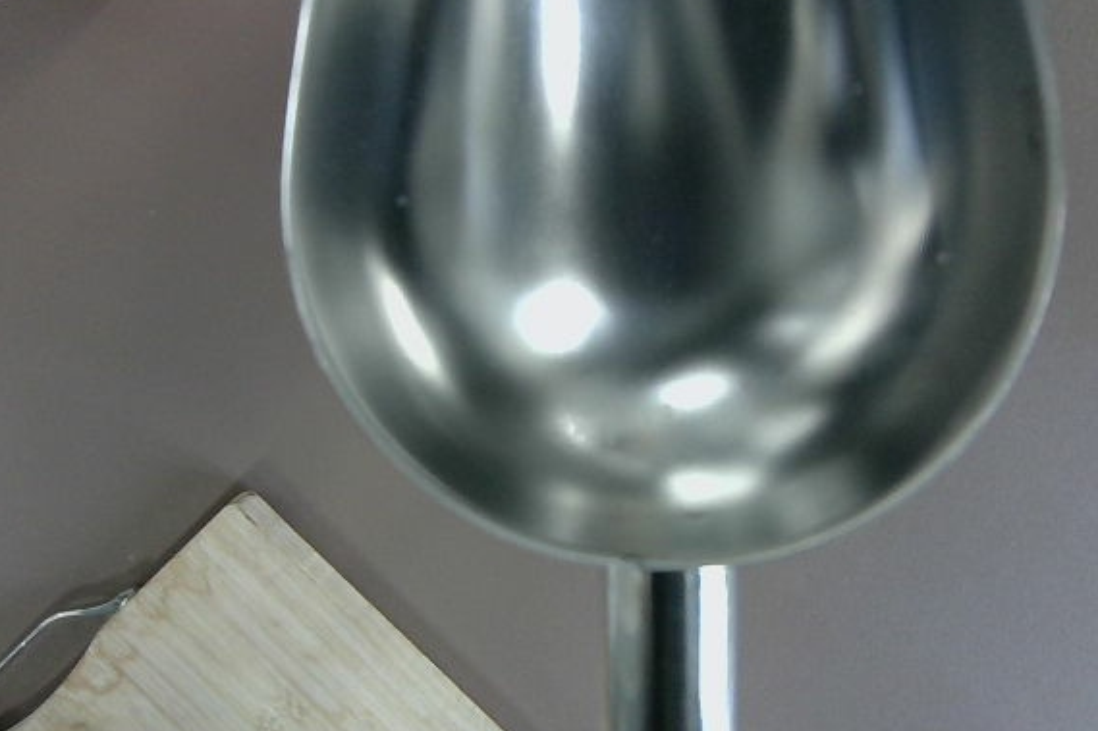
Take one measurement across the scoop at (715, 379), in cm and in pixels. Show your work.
Real span ≈ 8.8 cm
Edge pixels: (332, 379), (1010, 379)
Span in pixels = 1010 - 332 = 678 px
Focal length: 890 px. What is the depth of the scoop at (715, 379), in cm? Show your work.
Depth = focal length × real span / span in pixels = 890 × 8.8 / 678 = 11.6 cm
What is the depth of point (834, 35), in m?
0.12
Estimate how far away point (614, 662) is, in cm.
11.1
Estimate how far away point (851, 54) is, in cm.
11.8
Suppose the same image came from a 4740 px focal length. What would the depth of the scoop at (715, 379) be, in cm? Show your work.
Depth = focal length × real span / span in pixels = 4740 × 8.8 / 678 = 61.5 cm
